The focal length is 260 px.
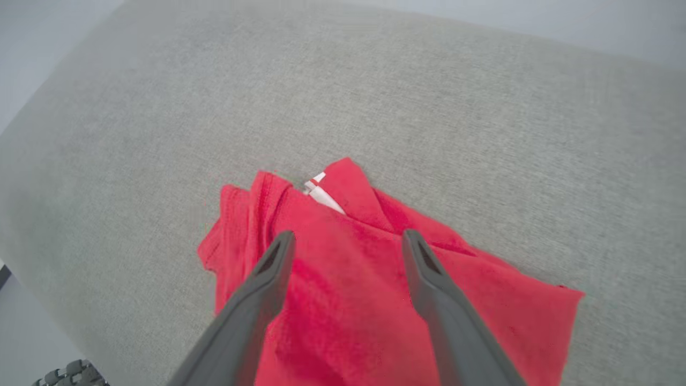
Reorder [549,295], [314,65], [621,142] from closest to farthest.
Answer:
[549,295] → [621,142] → [314,65]

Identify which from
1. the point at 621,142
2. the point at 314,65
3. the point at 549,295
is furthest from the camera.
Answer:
the point at 314,65

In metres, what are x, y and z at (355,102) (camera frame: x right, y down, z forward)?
(0.013, -0.084, 0.249)

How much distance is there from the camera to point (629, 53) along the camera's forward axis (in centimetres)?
24.1

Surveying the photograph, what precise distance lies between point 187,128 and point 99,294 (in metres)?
0.181

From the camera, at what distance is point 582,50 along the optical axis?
0.247 m

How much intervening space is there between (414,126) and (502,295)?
144mm

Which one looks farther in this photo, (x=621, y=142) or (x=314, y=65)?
(x=314, y=65)

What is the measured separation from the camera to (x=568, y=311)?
13.8 centimetres

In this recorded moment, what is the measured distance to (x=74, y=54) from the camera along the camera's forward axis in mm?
436

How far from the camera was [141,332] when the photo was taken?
222mm

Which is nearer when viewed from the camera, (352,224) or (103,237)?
(352,224)

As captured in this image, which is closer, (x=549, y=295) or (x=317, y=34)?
(x=549, y=295)

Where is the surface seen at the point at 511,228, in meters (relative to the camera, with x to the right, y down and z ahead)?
(0.119, 0.025, 0.185)

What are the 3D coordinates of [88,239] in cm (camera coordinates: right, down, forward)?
(-25.8, 4.8, 26.2)

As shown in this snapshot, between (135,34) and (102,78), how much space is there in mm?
94

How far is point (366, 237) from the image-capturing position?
0.542 ft

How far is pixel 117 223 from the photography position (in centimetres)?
25.6

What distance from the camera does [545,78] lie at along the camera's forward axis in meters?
0.235

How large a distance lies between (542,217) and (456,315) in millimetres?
162

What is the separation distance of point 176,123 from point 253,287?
10.87 inches

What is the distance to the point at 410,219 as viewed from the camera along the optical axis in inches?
7.50

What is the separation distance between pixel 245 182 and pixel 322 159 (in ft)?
0.233
